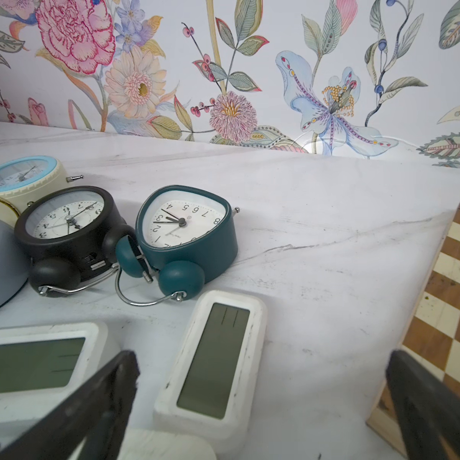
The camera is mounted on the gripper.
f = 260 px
Q1. If the aim is to nudge the black clock at column 71, row 227 so it ends up further from the teal clock at column 183, row 240, should the gripper contact the black clock at column 71, row 227 on its right or left side from the camera's perspective?
A1. right

Q2. If a reach ended at the black clock at column 71, row 227 instead of the teal clock at column 183, row 240, which way must the arm go to fix it, left or right?
A2. right

